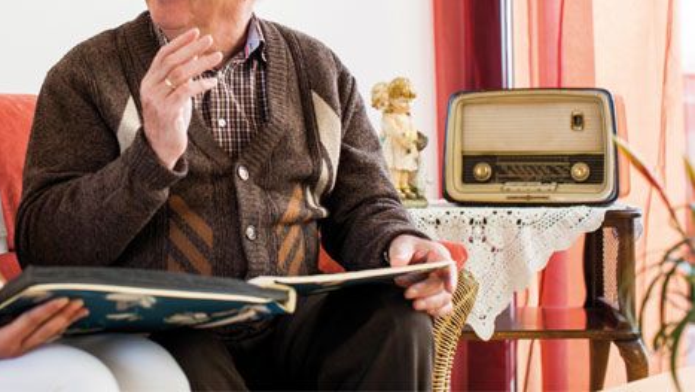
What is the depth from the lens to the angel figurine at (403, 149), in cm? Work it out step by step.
Edges: (388, 80), (421, 207)
Physical size across the view ≈ 29.2 cm
Size in pixels = √((421 − 388)² + (207 − 80)²) = 131 px
Focal length ≈ 1180 px
Depth = focal length × physical size ÷ size in pixels = 1180 × 29.2 ÷ 131 = 263.0 cm
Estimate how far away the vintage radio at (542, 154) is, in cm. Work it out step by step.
Edges: (443, 151), (618, 152)
Physical size across the view ≈ 37.6 cm
Size in pixels = √((618 − 443)² + (152 − 151)²) = 175 px
Depth = focal length × physical size ÷ size in pixels = 1180 × 37.6 ÷ 175 = 253.5 cm
